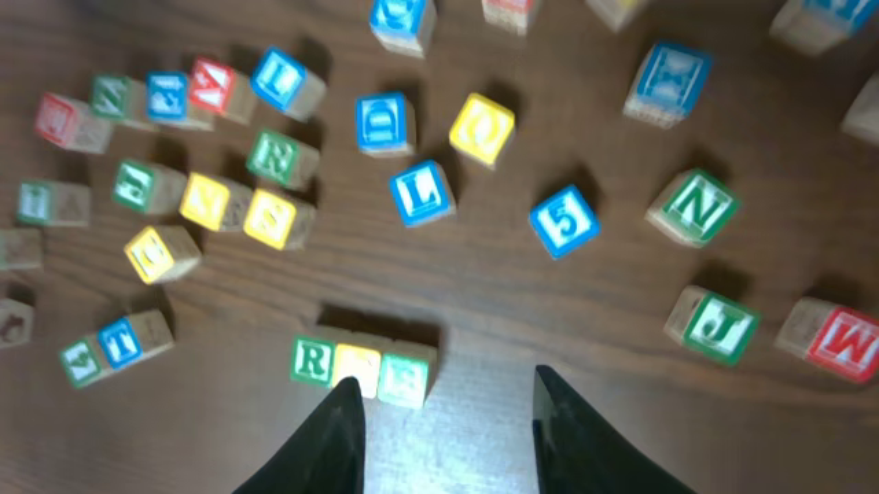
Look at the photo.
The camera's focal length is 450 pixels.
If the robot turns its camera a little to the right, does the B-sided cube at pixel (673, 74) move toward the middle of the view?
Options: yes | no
yes
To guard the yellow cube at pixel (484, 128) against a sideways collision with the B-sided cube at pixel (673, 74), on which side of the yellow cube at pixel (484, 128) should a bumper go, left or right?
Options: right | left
right
